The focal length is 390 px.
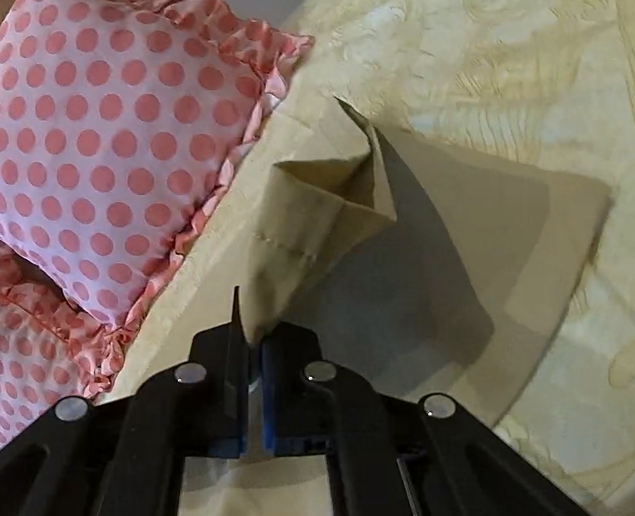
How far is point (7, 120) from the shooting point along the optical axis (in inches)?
12.38

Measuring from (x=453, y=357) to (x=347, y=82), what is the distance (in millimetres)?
218

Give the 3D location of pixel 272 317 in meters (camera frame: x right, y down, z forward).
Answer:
(-0.012, 0.016, 0.102)

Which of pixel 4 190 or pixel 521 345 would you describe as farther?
pixel 4 190

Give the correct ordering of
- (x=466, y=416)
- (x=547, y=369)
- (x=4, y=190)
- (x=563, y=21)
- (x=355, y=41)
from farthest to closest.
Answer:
(x=4, y=190) > (x=355, y=41) > (x=563, y=21) > (x=547, y=369) > (x=466, y=416)

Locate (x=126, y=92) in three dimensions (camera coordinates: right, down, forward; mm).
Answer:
(-193, -167, 333)

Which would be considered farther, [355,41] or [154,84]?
[154,84]

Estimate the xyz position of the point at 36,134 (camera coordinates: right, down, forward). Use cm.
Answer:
(-30.5, -12.8, 32.5)

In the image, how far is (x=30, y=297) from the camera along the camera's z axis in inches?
18.38

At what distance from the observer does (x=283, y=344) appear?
99mm

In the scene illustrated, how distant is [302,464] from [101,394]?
1.291 ft

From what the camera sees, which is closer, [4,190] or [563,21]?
[563,21]

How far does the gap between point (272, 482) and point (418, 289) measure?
0.111m

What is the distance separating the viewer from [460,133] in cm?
16.8

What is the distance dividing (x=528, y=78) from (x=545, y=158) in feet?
0.144

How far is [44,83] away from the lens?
311 mm

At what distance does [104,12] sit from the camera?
312mm

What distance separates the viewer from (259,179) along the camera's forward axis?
32.3 centimetres

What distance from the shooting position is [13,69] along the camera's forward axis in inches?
11.85

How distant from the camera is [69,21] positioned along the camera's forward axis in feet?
0.984

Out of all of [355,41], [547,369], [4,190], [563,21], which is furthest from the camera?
[4,190]

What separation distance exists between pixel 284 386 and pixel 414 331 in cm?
8.1

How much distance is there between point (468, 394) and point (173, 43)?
0.404m
